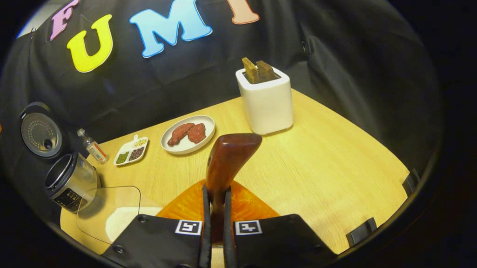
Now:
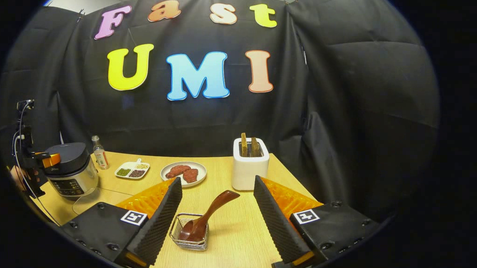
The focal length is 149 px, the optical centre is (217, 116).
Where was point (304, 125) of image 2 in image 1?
[305, 50]
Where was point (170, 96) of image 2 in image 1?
[145, 54]
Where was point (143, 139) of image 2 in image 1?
[133, 112]
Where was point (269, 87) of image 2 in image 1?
[255, 17]
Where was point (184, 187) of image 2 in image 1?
[194, 150]
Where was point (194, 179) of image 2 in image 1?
[203, 136]
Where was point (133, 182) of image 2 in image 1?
[135, 166]
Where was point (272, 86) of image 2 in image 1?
[258, 16]
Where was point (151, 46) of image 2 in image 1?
[109, 16]
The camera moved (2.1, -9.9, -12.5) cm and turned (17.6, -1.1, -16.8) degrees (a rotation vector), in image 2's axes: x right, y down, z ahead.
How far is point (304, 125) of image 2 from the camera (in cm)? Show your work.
In image 1: (305, 50)
Lens distortion: too large to triangulate
Depth by eye ≈ 84.6 cm
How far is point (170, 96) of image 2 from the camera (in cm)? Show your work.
In image 1: (145, 54)
Lens distortion: too large to triangulate
Depth by eye ≈ 82.7 cm
